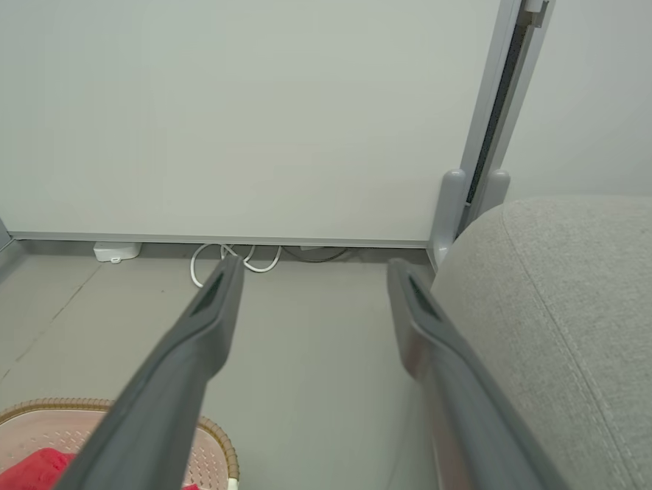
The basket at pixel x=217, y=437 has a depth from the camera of 13.9 inches.
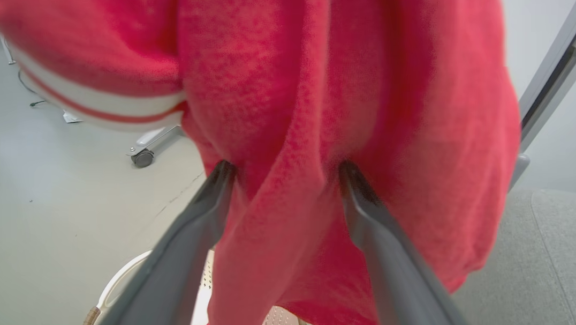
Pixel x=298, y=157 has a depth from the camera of 3.4 inches.
